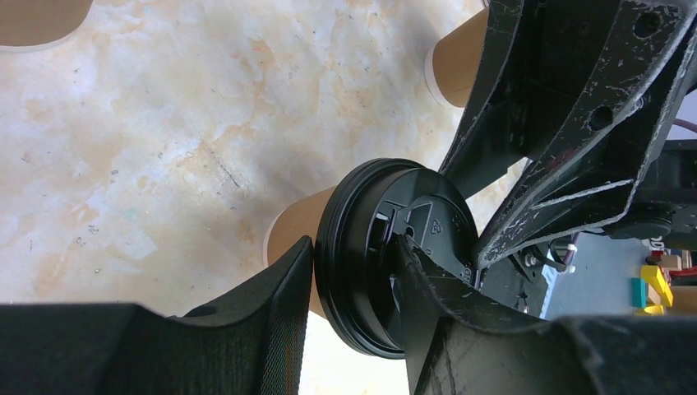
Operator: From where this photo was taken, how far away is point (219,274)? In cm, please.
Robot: ~19.7 cm
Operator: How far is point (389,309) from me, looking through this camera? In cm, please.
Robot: ~13.5 cm
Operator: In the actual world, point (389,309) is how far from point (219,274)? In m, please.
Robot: ~0.108 m
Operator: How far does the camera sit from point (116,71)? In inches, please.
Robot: ~6.9 in
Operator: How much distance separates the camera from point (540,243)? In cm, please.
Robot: ~41.1 cm
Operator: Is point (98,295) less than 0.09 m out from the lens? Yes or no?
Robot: No
